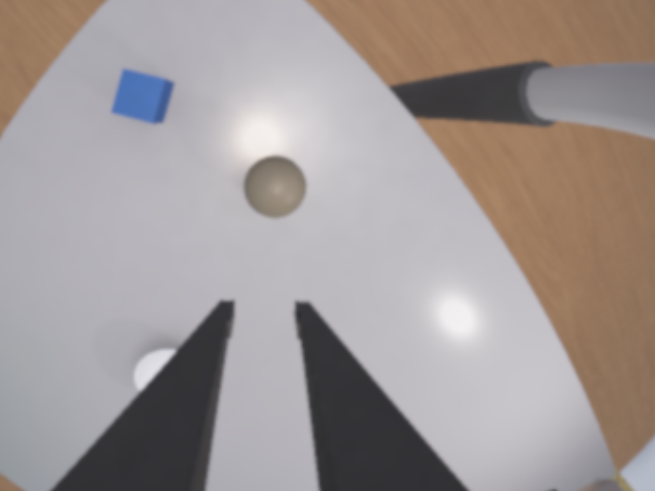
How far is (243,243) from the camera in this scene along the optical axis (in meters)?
0.449

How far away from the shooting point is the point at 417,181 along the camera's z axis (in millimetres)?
465

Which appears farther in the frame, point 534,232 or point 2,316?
point 534,232

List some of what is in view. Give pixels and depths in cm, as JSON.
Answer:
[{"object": "cube", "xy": [143, 97], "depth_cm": 33.2}, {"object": "ball", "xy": [274, 185], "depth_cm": 36.9}]

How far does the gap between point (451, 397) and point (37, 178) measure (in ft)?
2.272

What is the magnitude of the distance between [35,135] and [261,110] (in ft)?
0.921

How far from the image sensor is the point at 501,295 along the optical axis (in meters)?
0.548

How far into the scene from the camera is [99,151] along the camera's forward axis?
1.252 ft

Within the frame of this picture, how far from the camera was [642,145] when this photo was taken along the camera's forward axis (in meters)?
1.503

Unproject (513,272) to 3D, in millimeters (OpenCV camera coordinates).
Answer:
(280, 43, 539)

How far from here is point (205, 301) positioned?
465 mm

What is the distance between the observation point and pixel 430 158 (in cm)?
45.9

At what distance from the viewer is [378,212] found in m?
0.468

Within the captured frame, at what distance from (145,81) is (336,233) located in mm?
276

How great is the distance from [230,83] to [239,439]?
1.689 ft

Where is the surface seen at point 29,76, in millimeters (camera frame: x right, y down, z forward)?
(-997, -573, 946)
